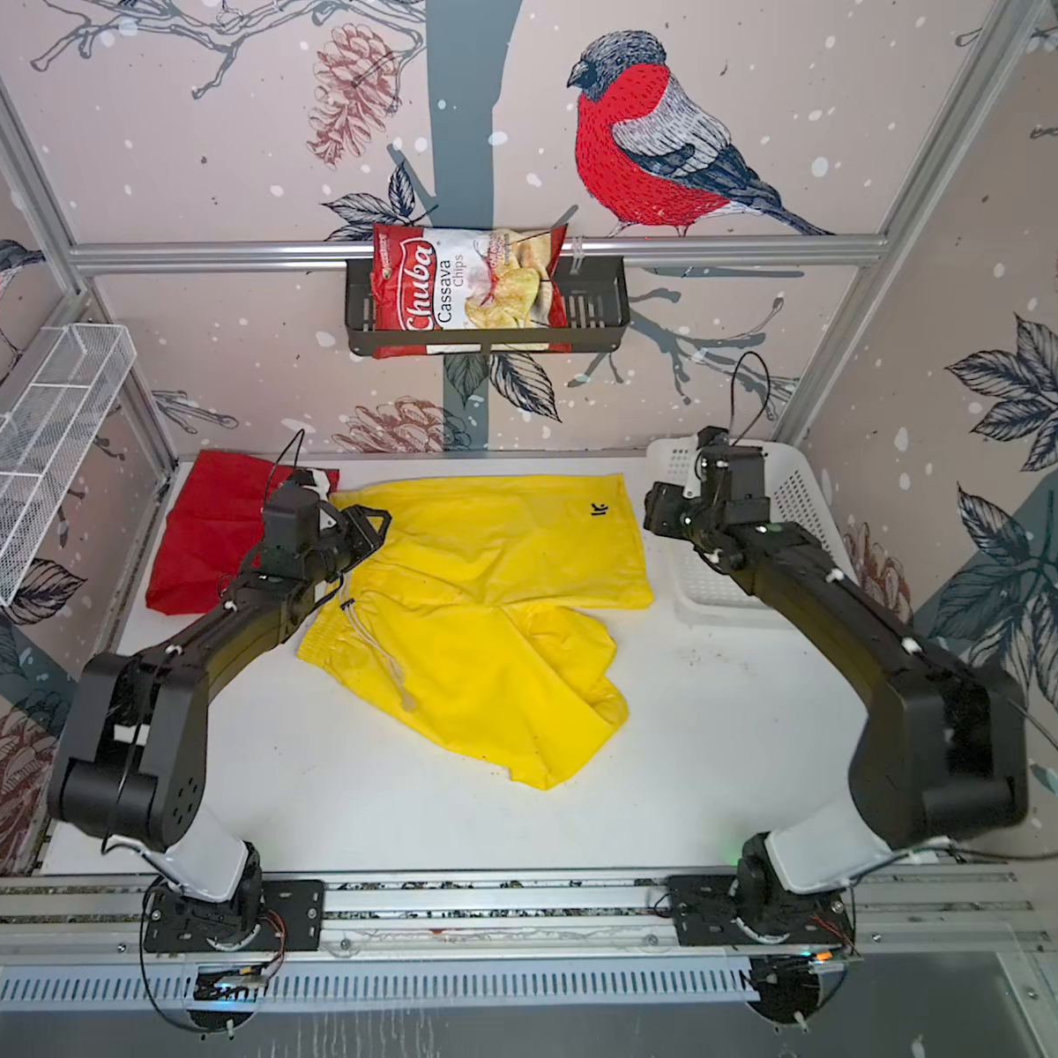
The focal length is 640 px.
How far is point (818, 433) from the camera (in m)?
1.202
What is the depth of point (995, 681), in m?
0.457
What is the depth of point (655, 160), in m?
0.903
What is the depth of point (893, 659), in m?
0.485
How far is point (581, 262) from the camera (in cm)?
94.4
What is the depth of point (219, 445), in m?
1.260
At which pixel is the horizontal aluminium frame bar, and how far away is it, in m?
(711, 254), 0.967 m
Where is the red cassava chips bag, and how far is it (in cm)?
(426, 279), 91.0 cm
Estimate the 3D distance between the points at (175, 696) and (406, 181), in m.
0.772
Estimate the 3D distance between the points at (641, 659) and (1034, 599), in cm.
46.0
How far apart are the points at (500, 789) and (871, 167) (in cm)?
99.5
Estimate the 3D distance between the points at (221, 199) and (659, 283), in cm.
68.6
